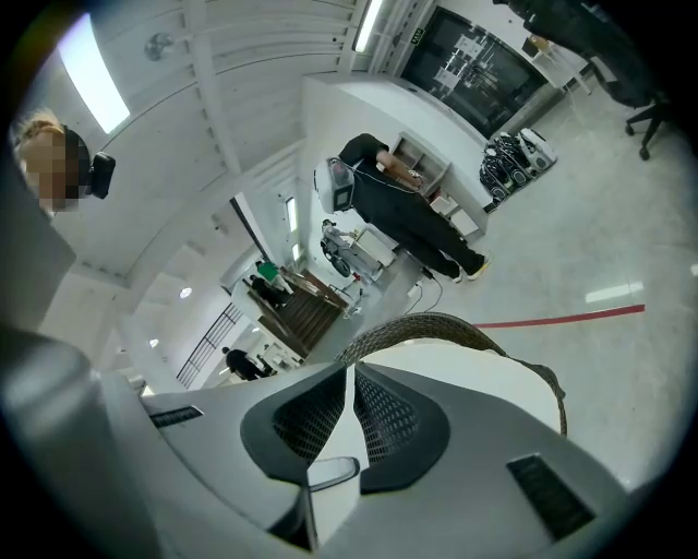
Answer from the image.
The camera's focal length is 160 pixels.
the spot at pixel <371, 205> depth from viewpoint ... 0.98 metres
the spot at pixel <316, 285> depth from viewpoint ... 3.19 metres
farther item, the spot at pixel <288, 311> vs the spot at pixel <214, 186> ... The spot at pixel <288, 311>
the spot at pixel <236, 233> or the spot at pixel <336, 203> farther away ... The spot at pixel <236, 233>
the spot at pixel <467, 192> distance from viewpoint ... 1.29 metres
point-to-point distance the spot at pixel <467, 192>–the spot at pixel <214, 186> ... 2.68 metres
